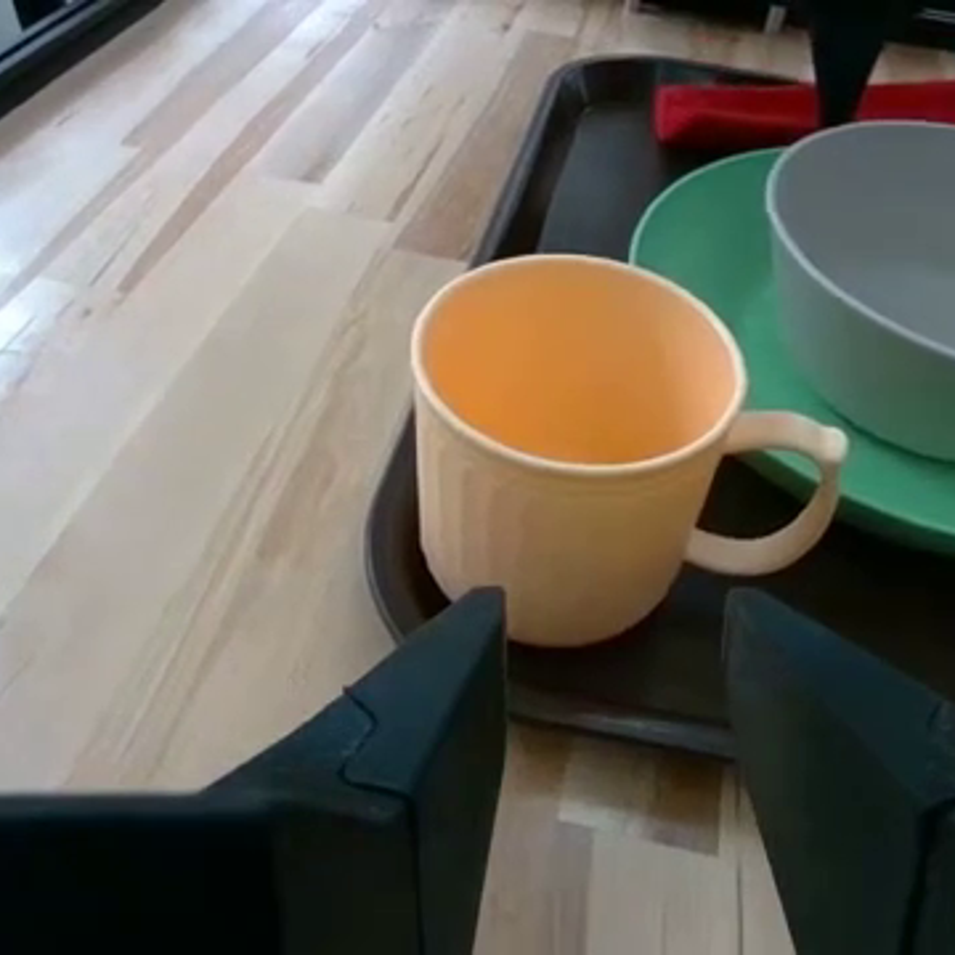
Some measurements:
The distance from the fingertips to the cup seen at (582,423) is 174 mm.
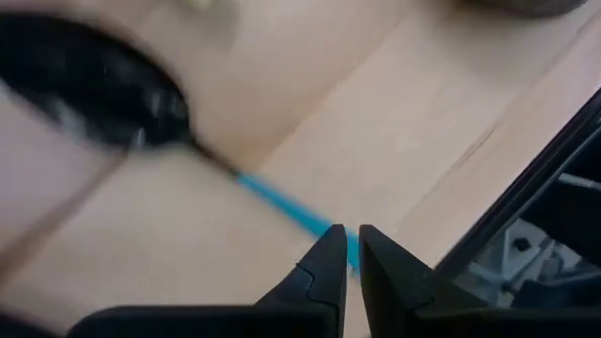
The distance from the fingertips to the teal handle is 76 mm.
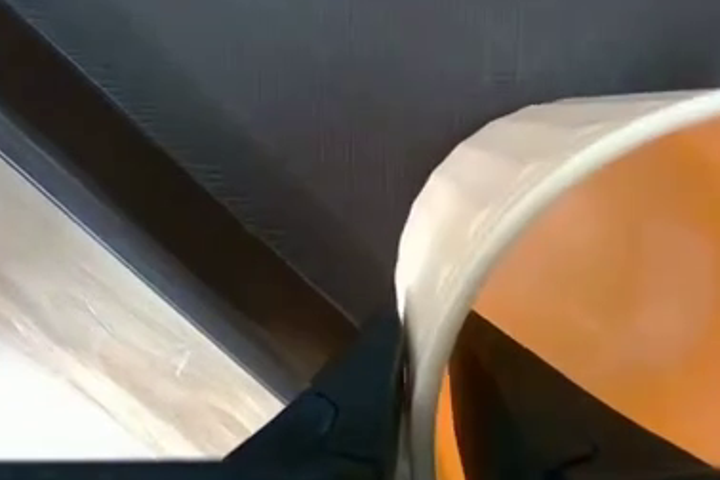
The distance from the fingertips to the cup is 77 mm.
